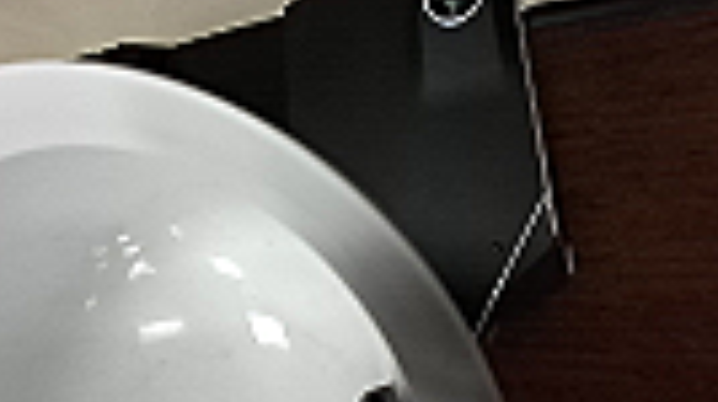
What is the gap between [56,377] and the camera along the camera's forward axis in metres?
0.153

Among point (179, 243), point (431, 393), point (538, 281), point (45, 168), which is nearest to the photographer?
point (431, 393)

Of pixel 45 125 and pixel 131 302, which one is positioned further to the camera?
pixel 131 302

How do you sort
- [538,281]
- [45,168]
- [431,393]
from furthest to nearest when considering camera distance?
[538,281] > [45,168] > [431,393]

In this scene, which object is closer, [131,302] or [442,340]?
[442,340]

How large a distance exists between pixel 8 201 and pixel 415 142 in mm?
325

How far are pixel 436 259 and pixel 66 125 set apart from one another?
1.055 feet

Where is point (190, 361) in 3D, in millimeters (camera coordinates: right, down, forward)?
(-54, 52, 155)

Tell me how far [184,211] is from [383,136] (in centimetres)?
30.2

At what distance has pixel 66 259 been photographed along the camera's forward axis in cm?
15.0

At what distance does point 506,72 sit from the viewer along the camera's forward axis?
0.404m

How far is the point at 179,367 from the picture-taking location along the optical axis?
0.155 metres

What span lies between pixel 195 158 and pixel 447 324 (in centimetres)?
7.0

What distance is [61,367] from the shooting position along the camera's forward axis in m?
0.154

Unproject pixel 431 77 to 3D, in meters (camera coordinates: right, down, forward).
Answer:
(0.063, -0.108, 0.424)

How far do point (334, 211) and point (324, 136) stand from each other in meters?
0.349

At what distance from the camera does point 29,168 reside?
0.127m

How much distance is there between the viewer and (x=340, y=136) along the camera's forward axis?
0.442m

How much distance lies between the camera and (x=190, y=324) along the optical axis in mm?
156

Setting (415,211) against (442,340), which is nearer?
(442,340)

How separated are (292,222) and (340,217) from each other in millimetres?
15

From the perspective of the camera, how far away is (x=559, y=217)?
1.315ft

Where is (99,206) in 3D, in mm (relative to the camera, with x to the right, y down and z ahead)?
(-76, 2, 140)
